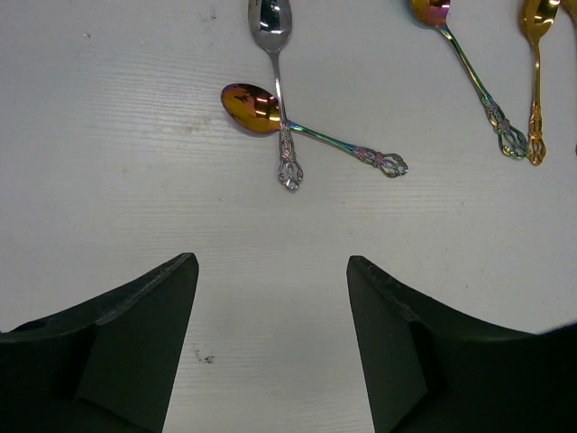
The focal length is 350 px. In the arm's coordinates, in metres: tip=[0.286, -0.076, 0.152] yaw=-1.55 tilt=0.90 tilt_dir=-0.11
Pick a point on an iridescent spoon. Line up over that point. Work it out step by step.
Iridescent spoon: pixel (249, 104)
Where the gripper would land: (250, 244)
Gap right in the image ≈ -0.003 m
Gap up in the image ≈ 0.106 m
Image right, in the arm's axes = (cos(yaw), sin(yaw)) = (cos(-1.55), sin(-1.55)) = (0.021, -1.000)
Image up, in the arm's axes = (-sin(yaw), cos(yaw)) = (1.000, 0.021)
Move = gap right × image right + gap up × image up = -0.003 × (0.021, -1.000) + 0.106 × (1.000, 0.021) = (0.106, 0.005) m
Goal = tip + move = (0.286, -0.076) + (0.106, 0.005) = (0.392, -0.071) m
Distance to move = √(0.106² + 0.005²) = 0.106 m
Lined up before the move (within 0.02 m)? 0.106 ≥ 0.02, so no
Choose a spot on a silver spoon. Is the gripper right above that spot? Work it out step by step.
Silver spoon: pixel (269, 15)
Where the gripper would land: (250, 244)
Gap right in the image ≈ 0.012 m
Gap up in the image ≈ 0.174 m
Image right, in the arm's axes = (cos(yaw), sin(yaw)) = (cos(-1.55), sin(-1.55)) = (0.021, -1.000)
Image up, in the arm's axes = (-sin(yaw), cos(yaw)) = (1.000, 0.021)
Move = gap right × image right + gap up × image up = 0.012 × (0.021, -1.000) + 0.174 × (1.000, 0.021) = (0.174, -0.008) m
Goal = tip + move = (0.286, -0.076) + (0.174, -0.008) = (0.460, -0.084) m
Distance to move = √(0.174² + (-0.008)²) = 0.174 m
Lined up (within 0.02 m)? 0.174 ≥ 0.02, so no
